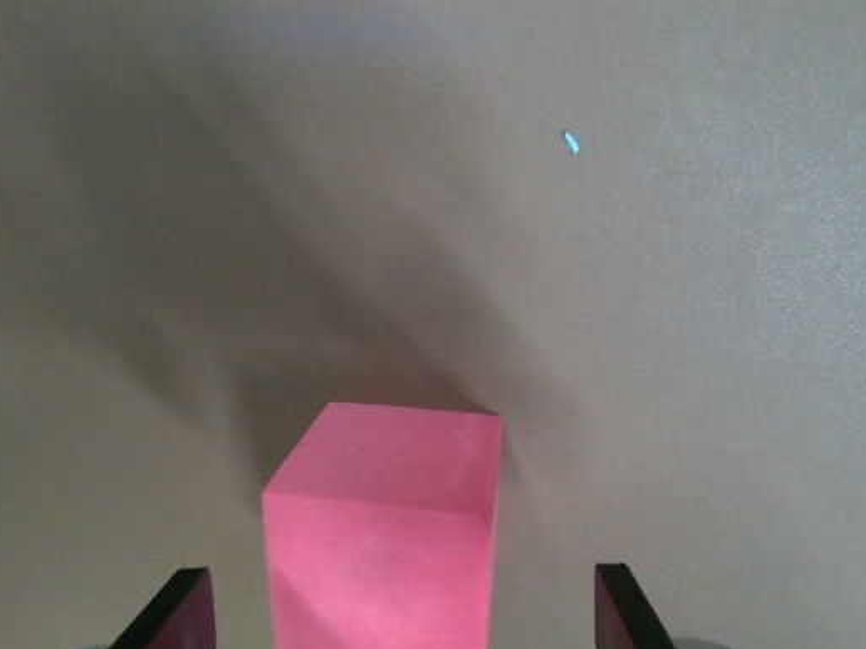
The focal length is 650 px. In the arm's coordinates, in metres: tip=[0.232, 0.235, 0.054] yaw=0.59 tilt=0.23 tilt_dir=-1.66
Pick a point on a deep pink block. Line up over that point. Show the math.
Deep pink block: pixel (380, 507)
Spot straight below the gripper: (406, 574)
Gap right in the picture ~ -0.004 m
Gap up in the picture ~ 0.022 m
Picture right, in the arm's axes = (cos(yaw), sin(yaw)) = (cos(0.59), sin(0.59)) = (0.831, 0.556)
Picture up, in the arm's axes = (-sin(yaw), cos(yaw)) = (-0.556, 0.831)
Move = gap right * picture right + gap up * picture up = -0.004 * (0.831, 0.556) + 0.022 * (-0.556, 0.831) = (-0.016, 0.016) m
Target = tip + move = (0.232, 0.235) + (-0.016, 0.016) = (0.216, 0.251) m
Distance to move = sqrt((-0.016)**2 + 0.016**2) = 0.023 m
Lined up before the move (within 0.02 m)? 0.023 >= 0.02, so no
